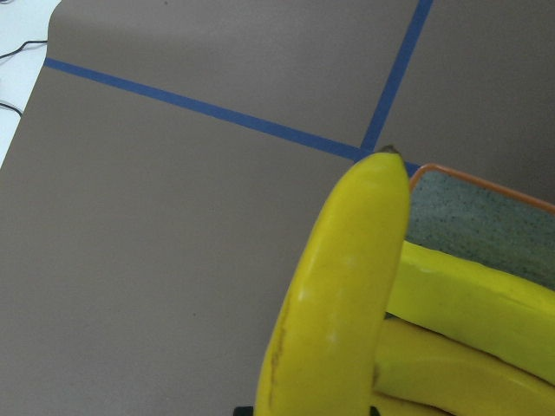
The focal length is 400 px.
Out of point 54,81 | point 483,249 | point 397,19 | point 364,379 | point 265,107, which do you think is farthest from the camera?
point 54,81

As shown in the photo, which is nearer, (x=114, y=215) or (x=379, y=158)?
(x=379, y=158)

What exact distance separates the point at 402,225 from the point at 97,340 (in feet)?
1.063

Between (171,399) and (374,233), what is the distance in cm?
26.5

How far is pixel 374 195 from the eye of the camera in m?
0.150

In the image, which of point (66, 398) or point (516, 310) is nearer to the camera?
point (516, 310)

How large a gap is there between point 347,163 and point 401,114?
0.052 metres

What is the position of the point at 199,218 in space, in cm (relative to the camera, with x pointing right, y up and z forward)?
(-6.7, -0.8, 34.6)

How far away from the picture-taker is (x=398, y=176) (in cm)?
15.7

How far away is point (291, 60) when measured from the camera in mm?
334

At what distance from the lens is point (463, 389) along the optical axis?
190 millimetres

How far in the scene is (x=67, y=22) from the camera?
45.8 cm

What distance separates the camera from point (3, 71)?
68.6 centimetres

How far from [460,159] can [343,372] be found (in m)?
0.194

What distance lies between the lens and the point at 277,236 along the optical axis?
12.37 inches

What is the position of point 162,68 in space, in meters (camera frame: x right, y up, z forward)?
(-0.111, 0.137, 0.389)

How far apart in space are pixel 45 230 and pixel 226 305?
23.0 cm

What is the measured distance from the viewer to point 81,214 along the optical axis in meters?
0.402

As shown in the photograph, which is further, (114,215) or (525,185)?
(114,215)

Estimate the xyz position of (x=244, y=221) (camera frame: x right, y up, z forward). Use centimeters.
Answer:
(-2.7, -1.0, 32.8)

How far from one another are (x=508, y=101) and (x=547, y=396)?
0.587 ft

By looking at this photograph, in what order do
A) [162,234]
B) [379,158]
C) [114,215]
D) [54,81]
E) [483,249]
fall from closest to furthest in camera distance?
[379,158] < [483,249] < [162,234] < [114,215] < [54,81]

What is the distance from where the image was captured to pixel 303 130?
0.320 metres
